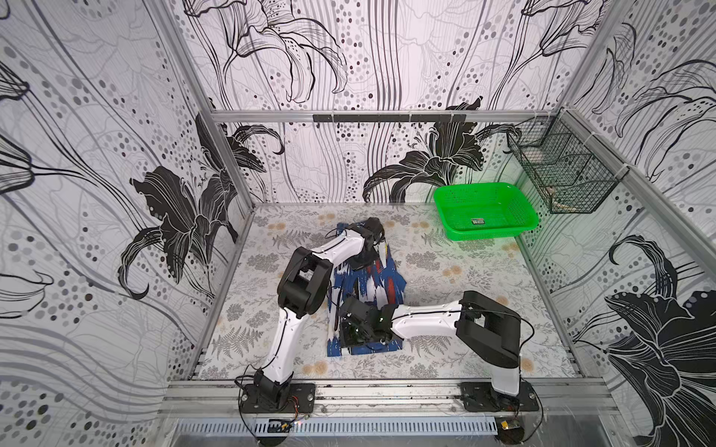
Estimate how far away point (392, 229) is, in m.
1.148
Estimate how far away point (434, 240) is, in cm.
111.4
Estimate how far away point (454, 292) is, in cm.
96.7
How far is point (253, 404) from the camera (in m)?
0.743
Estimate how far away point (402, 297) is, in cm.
92.3
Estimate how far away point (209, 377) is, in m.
0.797
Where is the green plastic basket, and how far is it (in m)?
(465, 214), 1.185 m
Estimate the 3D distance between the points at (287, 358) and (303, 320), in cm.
10.9
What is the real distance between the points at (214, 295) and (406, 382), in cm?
73.8
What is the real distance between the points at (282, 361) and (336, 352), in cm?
23.0
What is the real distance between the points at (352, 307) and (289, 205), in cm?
71.4
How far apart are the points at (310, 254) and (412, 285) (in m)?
0.492
